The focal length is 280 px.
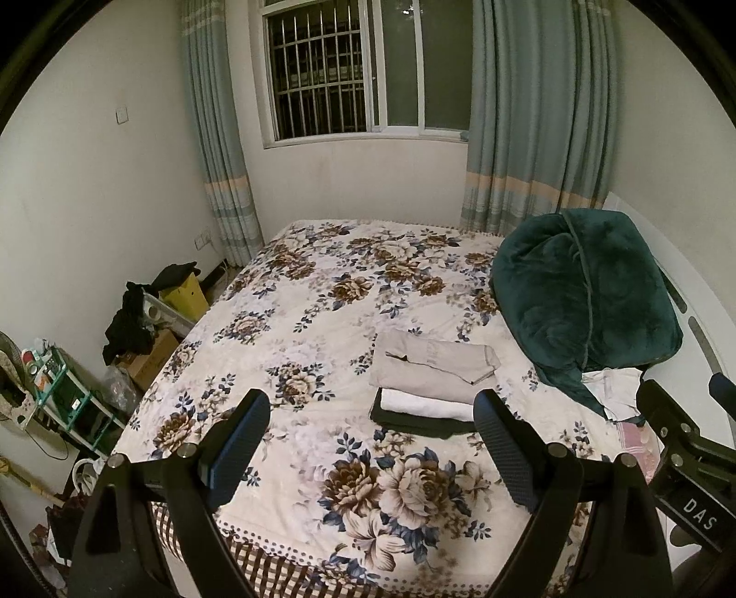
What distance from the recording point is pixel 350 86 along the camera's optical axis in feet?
4.754

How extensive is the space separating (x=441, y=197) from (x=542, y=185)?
2.208 feet

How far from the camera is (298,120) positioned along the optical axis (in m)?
1.681

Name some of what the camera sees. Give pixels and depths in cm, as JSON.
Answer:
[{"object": "floral bed", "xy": [295, 295], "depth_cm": 119.5}, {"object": "green blanket", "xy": [584, 295], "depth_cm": 83.3}]

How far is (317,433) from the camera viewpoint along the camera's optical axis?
28.99 inches

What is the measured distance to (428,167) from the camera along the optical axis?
1592 millimetres

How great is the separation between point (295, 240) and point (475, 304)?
1.059 meters

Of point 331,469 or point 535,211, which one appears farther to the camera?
point 535,211

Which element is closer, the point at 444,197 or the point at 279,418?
the point at 279,418

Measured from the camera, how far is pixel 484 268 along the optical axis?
1266mm

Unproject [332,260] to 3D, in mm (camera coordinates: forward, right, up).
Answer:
(1385, -188, 267)

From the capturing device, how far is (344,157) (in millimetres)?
1670

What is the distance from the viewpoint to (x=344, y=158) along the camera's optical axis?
1.673 m

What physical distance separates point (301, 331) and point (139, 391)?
1.238 metres

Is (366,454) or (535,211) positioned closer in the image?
(366,454)

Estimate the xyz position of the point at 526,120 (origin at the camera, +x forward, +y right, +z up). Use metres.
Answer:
(1.163, 0.904, 1.116)

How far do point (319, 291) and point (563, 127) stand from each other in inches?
65.00

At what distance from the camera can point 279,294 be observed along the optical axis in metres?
1.207
